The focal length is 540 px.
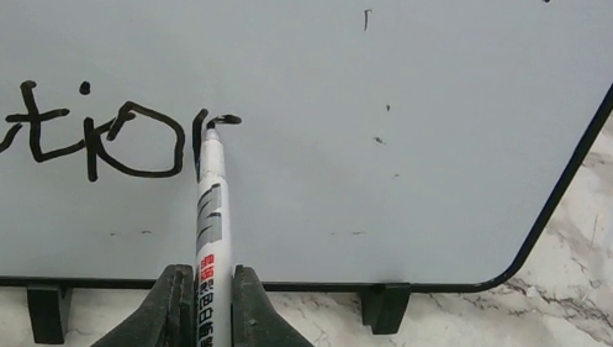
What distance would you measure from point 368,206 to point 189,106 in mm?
89

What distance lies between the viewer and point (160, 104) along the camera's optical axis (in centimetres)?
18.9

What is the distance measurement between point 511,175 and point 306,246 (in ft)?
0.298

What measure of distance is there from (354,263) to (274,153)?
0.236 feet

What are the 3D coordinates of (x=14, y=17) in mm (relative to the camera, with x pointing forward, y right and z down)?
(162, -93, -50)

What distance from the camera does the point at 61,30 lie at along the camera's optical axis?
16.8 centimetres

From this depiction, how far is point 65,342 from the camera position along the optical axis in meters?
0.234

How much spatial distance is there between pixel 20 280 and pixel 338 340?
0.514 feet

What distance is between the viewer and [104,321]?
9.56 inches

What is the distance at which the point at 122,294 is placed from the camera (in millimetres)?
249

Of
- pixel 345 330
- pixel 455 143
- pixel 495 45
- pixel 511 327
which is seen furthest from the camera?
pixel 511 327

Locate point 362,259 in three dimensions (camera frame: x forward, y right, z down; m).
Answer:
(0.250, 0.025, 0.040)

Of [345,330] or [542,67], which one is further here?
[345,330]

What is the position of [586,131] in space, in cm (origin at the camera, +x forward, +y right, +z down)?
(23.1, 11.1, -1.6)

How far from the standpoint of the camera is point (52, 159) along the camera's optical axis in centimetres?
19.1

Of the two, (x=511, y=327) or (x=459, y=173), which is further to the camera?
(x=511, y=327)

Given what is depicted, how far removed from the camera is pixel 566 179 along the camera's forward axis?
0.244m

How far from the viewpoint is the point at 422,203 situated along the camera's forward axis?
9.35 inches

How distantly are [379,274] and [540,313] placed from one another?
0.386 feet

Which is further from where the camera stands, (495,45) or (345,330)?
(345,330)

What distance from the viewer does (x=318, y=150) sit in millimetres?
213

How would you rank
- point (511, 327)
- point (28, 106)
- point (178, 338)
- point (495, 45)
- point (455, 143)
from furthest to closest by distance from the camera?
point (511, 327) > point (455, 143) > point (495, 45) > point (28, 106) > point (178, 338)

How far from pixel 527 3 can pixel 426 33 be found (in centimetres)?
3.5
